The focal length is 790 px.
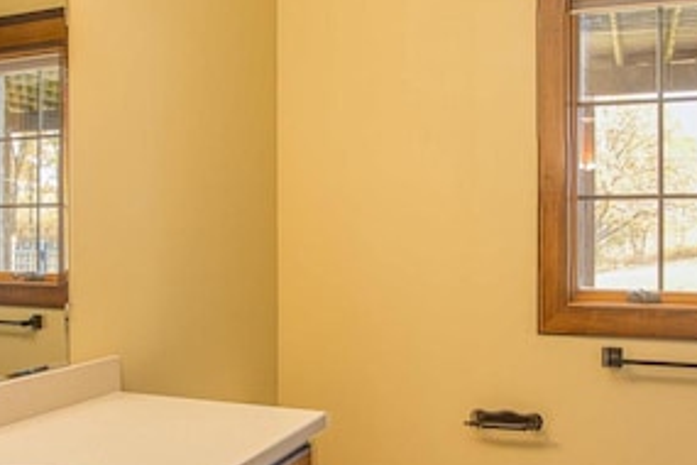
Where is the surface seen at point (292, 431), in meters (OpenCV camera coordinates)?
(-0.11, 0.39, 1.50)

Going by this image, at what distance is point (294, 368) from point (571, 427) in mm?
949

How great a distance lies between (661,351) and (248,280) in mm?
1288

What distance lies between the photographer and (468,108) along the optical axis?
102 inches

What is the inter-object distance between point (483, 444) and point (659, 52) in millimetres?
1311

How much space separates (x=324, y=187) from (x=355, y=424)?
0.83 metres

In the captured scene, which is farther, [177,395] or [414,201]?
[414,201]

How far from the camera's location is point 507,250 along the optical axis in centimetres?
253

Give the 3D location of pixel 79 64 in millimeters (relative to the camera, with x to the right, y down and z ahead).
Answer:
(-626, -385, 1837)

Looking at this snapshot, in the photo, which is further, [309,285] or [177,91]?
[309,285]

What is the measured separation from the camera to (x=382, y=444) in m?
2.66

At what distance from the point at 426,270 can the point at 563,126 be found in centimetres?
61

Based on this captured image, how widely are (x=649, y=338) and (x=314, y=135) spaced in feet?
4.15

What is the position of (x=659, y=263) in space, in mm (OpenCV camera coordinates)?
(924, 98, 2418)

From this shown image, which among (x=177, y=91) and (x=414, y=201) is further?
(x=414, y=201)

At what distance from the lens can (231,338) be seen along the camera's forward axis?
2.45 metres

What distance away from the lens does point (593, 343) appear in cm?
244

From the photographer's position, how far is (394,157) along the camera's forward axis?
2.67 m

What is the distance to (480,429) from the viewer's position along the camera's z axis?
255cm

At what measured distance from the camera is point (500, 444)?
8.29 feet

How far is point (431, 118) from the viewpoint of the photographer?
263 centimetres
